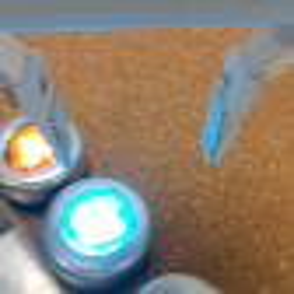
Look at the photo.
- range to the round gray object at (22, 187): 24.4 centimetres
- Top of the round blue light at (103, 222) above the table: 4.6 centimetres
